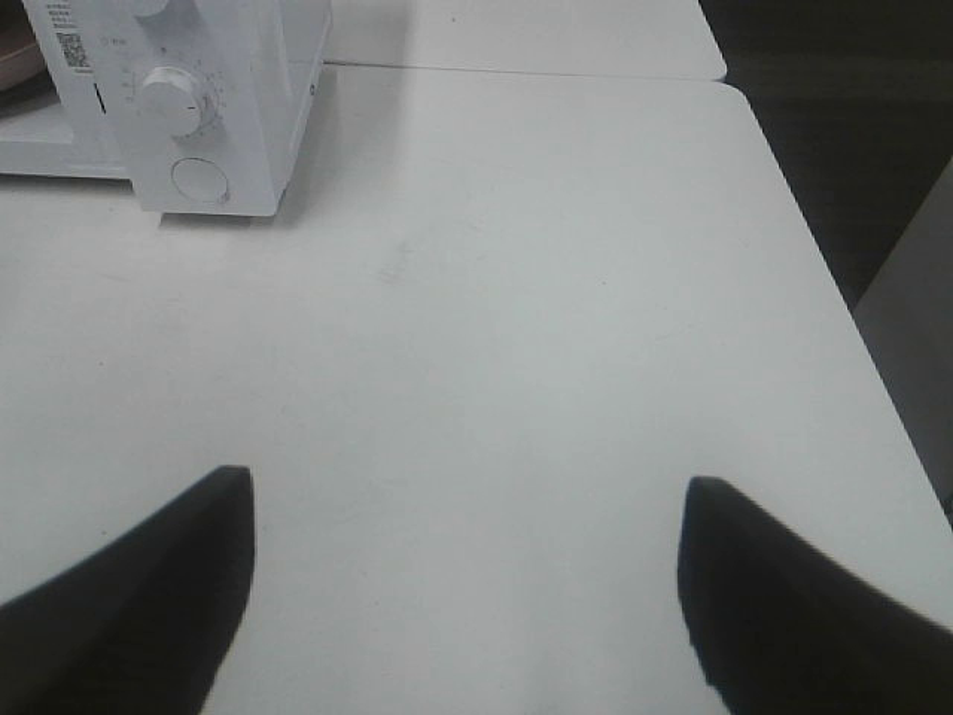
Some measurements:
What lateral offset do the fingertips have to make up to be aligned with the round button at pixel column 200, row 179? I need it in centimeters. left: 17.5
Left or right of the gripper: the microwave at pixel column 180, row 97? left
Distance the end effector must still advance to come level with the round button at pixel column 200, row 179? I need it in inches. 15.9
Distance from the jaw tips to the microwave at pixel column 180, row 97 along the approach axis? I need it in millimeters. 358
